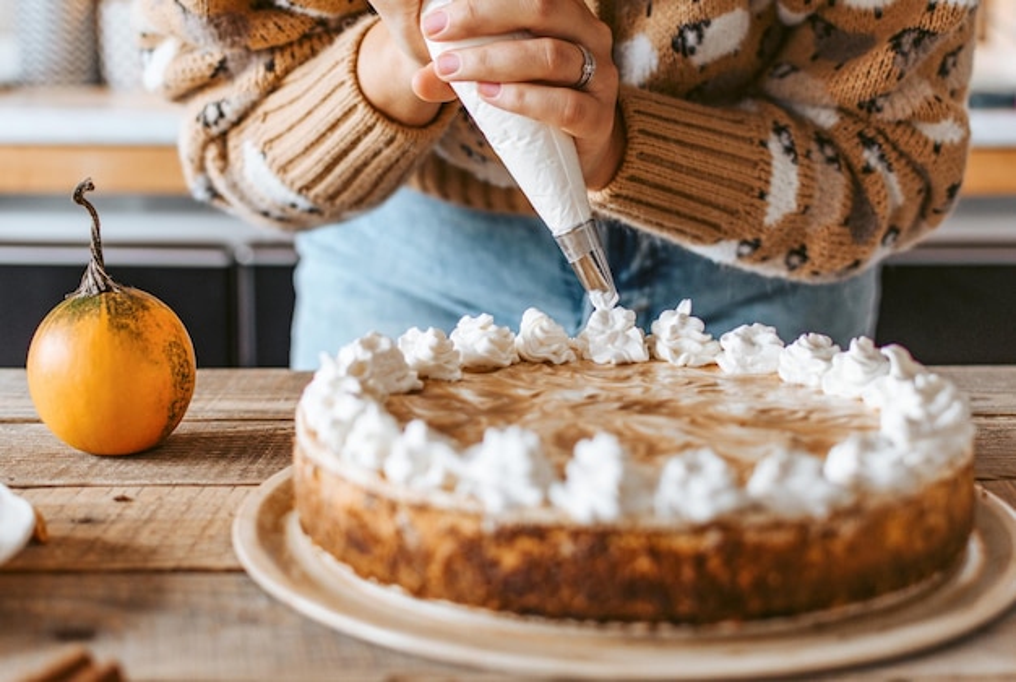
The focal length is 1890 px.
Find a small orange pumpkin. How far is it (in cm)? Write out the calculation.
Position in the image: (111, 361)
Edges: (81, 182), (124, 452)
Span in pixels = sqrt((124 - 81)^2 + (452 - 182)^2) = 273 px
Real span ≈ 12.3 cm
Distance = focal length * real span / span in pixels = 1890 * 12.3 / 273 = 85.2 cm
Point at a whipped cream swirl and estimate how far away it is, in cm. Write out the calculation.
Position in the image: (794, 486)
Edges: (752, 473), (848, 500)
Span in pixels = sqrt((848 - 752)^2 + (500 - 473)^2) = 100 px
Real span ≈ 3.6 cm
Distance = focal length * real span / span in pixels = 1890 * 3.6 / 100 = 68.0 cm
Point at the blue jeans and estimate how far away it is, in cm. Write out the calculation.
Position in the image: (529, 273)
Edges: (296, 273), (875, 297)
Span in pixels = sqrt((875 - 296)^2 + (297 - 273)^2) = 579 px
Real span ≈ 36.1 cm
Distance = focal length * real span / span in pixels = 1890 * 36.1 / 579 = 117.8 cm
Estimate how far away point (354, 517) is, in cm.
72.6
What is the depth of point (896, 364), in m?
0.807
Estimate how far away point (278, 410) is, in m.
0.961
